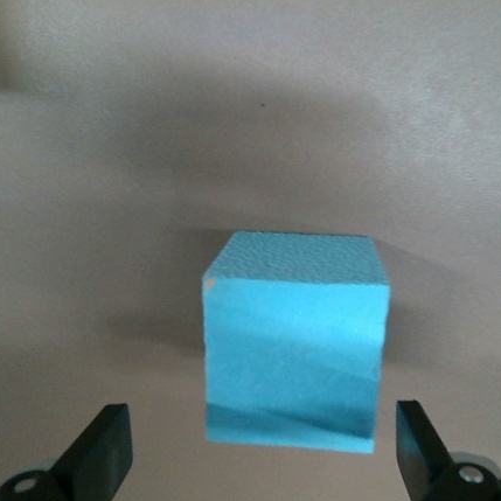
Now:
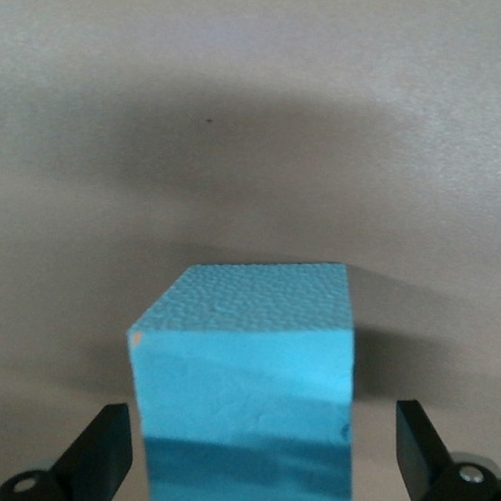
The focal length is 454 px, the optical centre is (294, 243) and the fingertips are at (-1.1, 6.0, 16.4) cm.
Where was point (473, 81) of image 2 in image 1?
[493, 87]
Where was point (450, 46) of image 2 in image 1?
[476, 55]
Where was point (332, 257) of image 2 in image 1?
[359, 232]
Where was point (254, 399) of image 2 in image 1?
[302, 339]
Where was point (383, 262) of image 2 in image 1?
[403, 238]
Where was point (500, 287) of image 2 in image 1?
out of view
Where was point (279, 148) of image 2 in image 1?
[322, 134]
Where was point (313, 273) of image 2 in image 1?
[346, 243]
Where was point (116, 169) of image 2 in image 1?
[175, 143]
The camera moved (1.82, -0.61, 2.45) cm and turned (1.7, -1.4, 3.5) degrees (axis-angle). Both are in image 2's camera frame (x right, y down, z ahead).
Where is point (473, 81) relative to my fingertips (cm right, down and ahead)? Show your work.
Match in image 1: (493, 87)
Lens distortion: small
Corrected for the turn = (493, 87) rotated by (-1.7, 1.4, -3.5) degrees = (495, 88)
Shift in x = 495 - 473 = 22 px
Pixels from centre = 495 - 294 = 201 px
Depth = (focal length * move right - pixels from centre * move ahead) / shift = (454 * 1.82 - 201 * 2.45) / 22 = (826.28 - 492.45) / 22 = 333.83 / 22 = 15.2 cm
Right of the camera = (x - centre x) * depth / focal length = (473 - 294) * 15.2 / 454 = 6.0 cm
Down from the camera = (y - centre y) * depth / focal length = (81 - 243) * 15.2 / 454 = -5.4 cm
From the fingertips = (right, down, depth) - fingertips = (6.0, -5.4, 15.2) - (-1.1, 6.0, 16.4) = (7.1, -11.4, -1.2) cm
Would closing now pinch that exact spot? no
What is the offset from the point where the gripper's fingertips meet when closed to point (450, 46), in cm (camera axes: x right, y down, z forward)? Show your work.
Match in image 1: (476, 55)
Lens distortion: small
Corrected for the turn = (476, 55) rotated by (-1.7, 1.4, -3.5) degrees = (475, 58)
Shift in x = 475 - 450 = 25 px
Pixels from centre = 475 - 294 = 181 px
Depth = (focal length * move right - pixels from centre * move ahead) / shift = (454 * 1.82 - 181 * 2.45) / 25 = (826.28 - 443.45) / 25 = 382.83 / 25 = 15.3 cm
Right of the camera = (x - centre x) * depth / focal length = (450 - 294) * 15.3 / 454 = 5.3 cm
Down from the camera = (y - centre y) * depth / focal length = (46 - 243) * 15.3 / 454 = -6.6 cm
From the fingertips = (right, down, depth) - fingertips = (5.3, -6.6, 15.3) - (-1.1, 6.0, 16.4) = (6.4, -12.6, -1.1) cm
Would closing now pinch that exact spot? no
